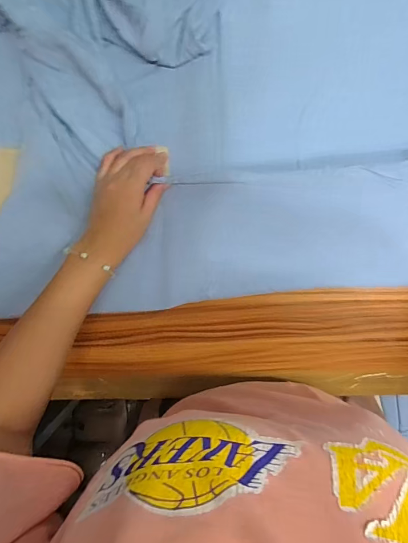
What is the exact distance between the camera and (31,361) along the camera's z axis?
0.362 m

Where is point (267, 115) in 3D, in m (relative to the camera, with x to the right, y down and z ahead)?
(0.082, -0.181, 0.443)

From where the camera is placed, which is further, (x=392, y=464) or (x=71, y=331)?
(x=71, y=331)

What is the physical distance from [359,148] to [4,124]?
44.3 centimetres

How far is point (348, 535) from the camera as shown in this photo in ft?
0.570

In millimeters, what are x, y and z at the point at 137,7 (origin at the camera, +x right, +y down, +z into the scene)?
(-62, -267, 407)

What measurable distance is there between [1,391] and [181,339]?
0.689 ft

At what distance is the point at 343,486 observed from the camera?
0.646 feet

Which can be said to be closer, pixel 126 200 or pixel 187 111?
pixel 126 200

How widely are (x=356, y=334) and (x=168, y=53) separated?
40.3cm

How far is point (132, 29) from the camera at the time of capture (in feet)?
1.401

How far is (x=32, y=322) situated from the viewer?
0.373m

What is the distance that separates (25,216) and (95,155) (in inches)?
4.57

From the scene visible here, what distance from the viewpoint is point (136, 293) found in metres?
0.466

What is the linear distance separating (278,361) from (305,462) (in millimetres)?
256

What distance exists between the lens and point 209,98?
1.462 feet

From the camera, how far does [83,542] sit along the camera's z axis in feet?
0.604

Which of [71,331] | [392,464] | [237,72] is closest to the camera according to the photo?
[392,464]

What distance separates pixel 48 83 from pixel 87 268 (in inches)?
8.36

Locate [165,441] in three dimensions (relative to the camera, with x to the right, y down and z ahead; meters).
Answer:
(-0.022, 0.112, 0.230)

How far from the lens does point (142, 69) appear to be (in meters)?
0.444

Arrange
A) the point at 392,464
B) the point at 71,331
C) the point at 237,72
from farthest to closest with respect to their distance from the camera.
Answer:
the point at 237,72 → the point at 71,331 → the point at 392,464

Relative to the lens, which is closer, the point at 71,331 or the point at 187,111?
the point at 71,331
